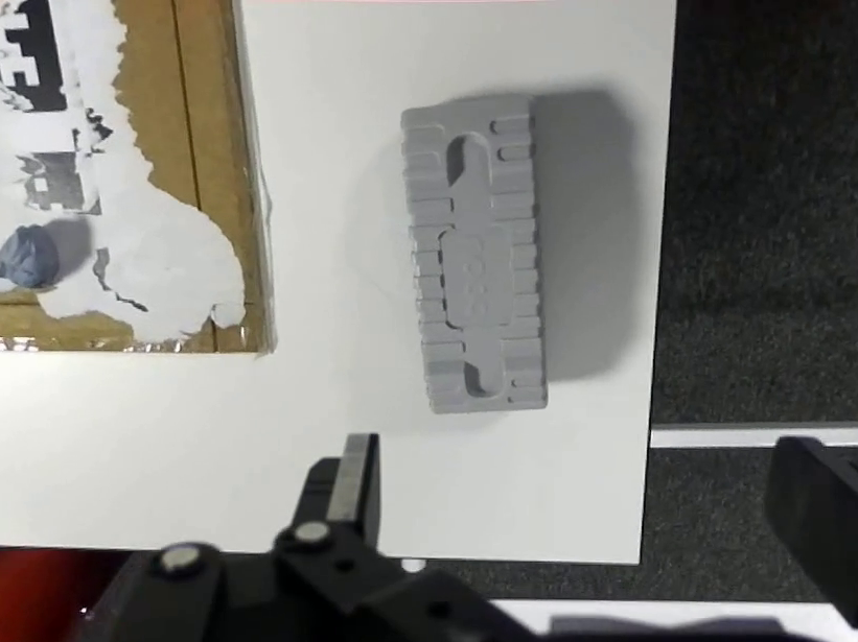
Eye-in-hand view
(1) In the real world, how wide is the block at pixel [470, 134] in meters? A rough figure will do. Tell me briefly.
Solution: Looks like 0.05 meters.
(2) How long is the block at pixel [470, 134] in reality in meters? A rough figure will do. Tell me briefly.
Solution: That's around 0.13 meters.
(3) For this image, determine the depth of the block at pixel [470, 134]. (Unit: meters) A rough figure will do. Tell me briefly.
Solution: It's roughly 0.29 meters from the lens.
